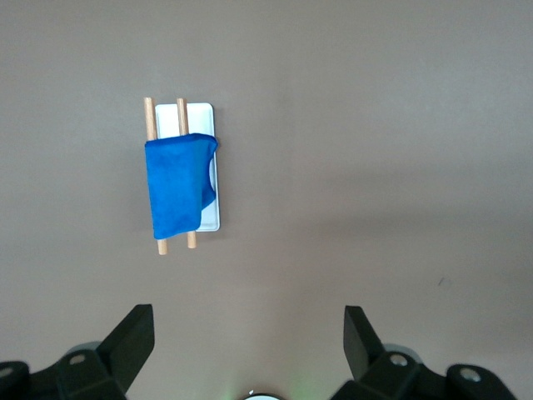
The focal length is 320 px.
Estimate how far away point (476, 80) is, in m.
0.587
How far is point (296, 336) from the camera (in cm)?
68.1
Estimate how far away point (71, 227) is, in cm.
64.2
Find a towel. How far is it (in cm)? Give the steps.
Location: (180, 189)
Edge pixels: (180, 136), (189, 231)
Apparent span = √((189 − 180)² + (231 − 136)²) = 95 px
Physical span ≈ 15.2 cm
Distance = focal length × physical span / apparent span = 320 × 15.2 / 95 = 51.2 cm
